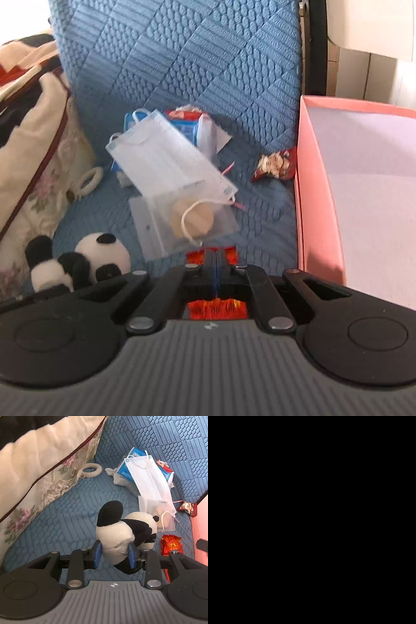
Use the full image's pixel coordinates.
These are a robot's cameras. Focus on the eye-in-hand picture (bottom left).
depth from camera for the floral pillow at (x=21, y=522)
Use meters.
0.194 m.
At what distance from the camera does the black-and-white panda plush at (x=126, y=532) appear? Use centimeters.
13.2 cm.
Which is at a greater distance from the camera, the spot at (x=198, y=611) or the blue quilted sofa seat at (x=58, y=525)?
The blue quilted sofa seat at (x=58, y=525).
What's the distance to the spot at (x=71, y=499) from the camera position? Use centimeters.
28.3 cm.
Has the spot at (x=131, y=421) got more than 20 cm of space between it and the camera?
Yes.
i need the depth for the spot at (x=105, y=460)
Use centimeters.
38.0 cm.
